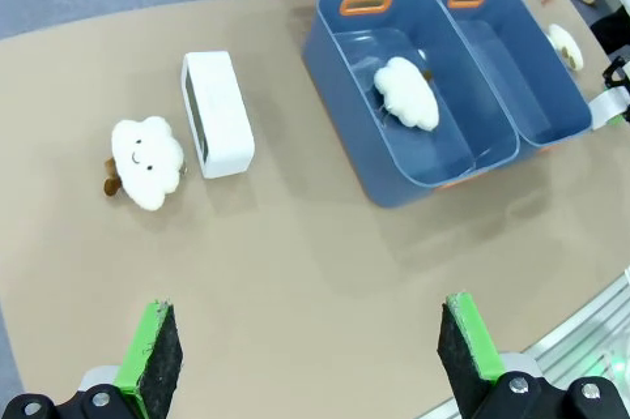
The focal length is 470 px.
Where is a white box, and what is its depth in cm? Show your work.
Pixel: (216, 114)
Endpoints: (201, 52), (232, 174)
Span in pixels = √((232 - 201)² + (174 - 52)²) = 126 px
Real span ≈ 13.7 cm
Depth = focal length × real span / span in pixels = 470 × 13.7 / 126 = 51.1 cm
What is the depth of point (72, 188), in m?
0.464
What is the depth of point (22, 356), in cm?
38.4
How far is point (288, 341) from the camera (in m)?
0.477
